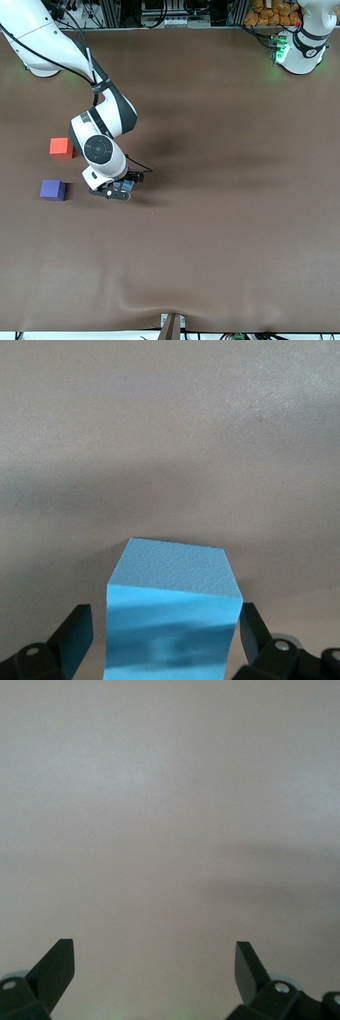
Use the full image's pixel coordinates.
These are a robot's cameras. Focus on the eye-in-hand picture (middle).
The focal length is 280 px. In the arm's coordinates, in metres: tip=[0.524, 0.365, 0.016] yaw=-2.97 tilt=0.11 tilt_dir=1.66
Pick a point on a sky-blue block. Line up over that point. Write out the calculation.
Sky-blue block: pixel (169, 616)
Spot straight below the gripper: (166, 611)
Offset right in the picture ≈ 0.004 m
Offset up in the picture ≈ 0.023 m
Picture right, in the arm's axes = (cos(yaw), sin(yaw)) = (cos(-2.97), sin(-2.97)) = (-0.985, -0.171)
Picture up, in the arm's axes = (-sin(yaw), cos(yaw)) = (0.171, -0.985)
Move = offset right × picture right + offset up × picture up = 0.004 × (-0.985, -0.171) + 0.023 × (0.171, -0.985) = (0.000, -0.023) m
New position = tip + move = (0.524, 0.365) + (0.000, -0.023) = (0.524, 0.342) m
Distance to move = √(0.000² + (-0.023)²) = 0.023 m
Lined up before moving (within 0.02 m)? 0.023 ≥ 0.02, so no
